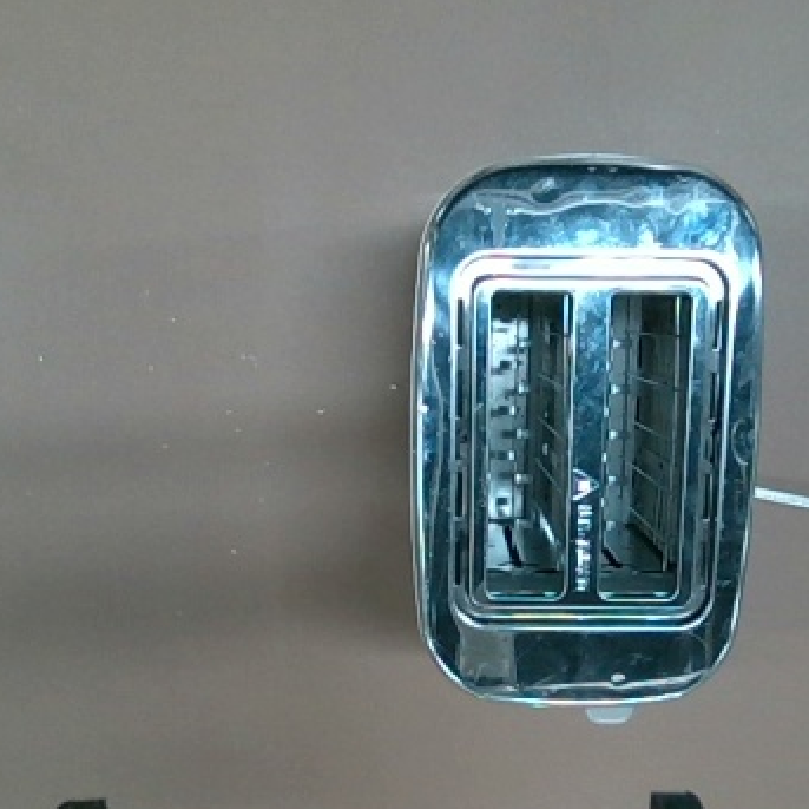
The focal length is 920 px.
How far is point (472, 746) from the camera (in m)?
0.62
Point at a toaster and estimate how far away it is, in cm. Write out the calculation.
Position in the image: (590, 461)
Edges: (570, 705), (596, 156)
Size in the image = √((596 - 570)² + (705 - 156)²) = 550 px
Physical size ≈ 24.6 cm
Distance from the camera = focal length × physical size / size in the image = 920 × 24.6 / 550 = 41.1 cm
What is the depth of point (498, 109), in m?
0.55
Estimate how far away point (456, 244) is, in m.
0.39
